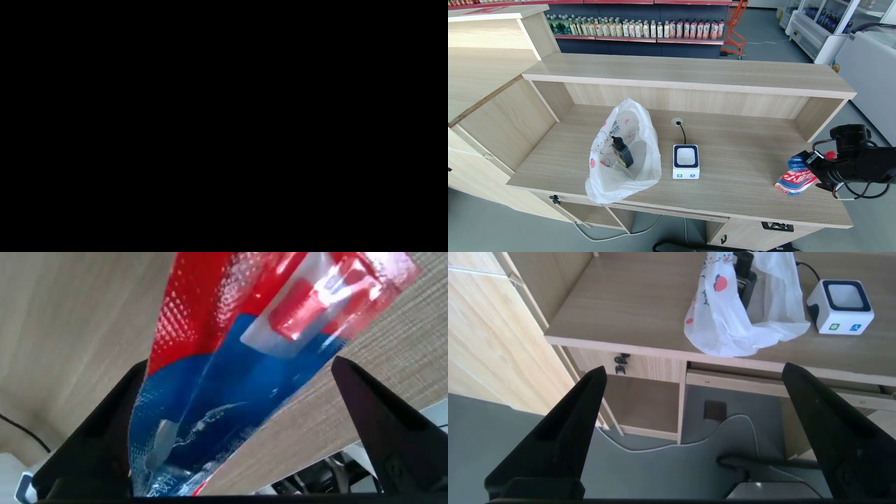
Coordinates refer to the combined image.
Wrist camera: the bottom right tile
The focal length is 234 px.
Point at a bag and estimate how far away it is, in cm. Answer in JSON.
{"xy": [729, 318], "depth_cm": 39.9}
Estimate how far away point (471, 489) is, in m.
1.005
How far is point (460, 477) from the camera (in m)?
1.036
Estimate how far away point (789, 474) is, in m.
1.023
